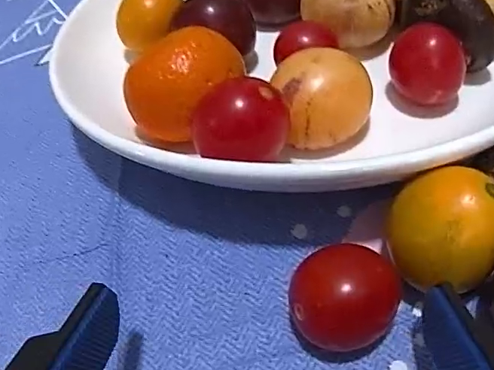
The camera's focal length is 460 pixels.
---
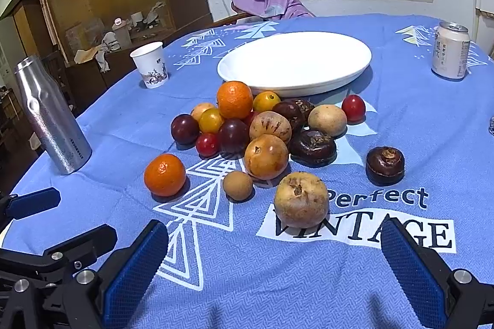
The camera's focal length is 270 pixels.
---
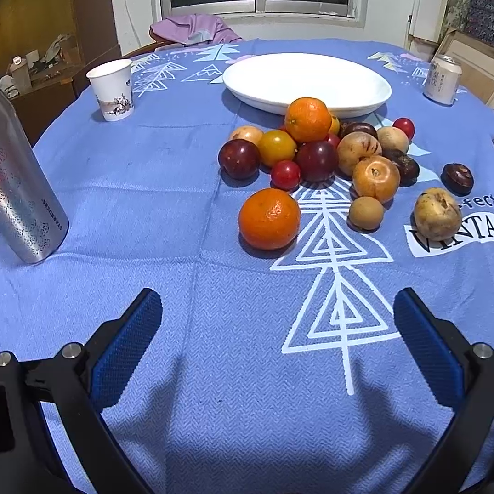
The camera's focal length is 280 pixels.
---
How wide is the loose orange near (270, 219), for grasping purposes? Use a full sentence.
The physical width of the loose orange near (270, 219) comes out to 4.4 centimetres.
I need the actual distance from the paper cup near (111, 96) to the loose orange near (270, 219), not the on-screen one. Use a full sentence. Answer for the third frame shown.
The direct distance between the paper cup near (111, 96) and the loose orange near (270, 219) works out to 32.9 centimetres.
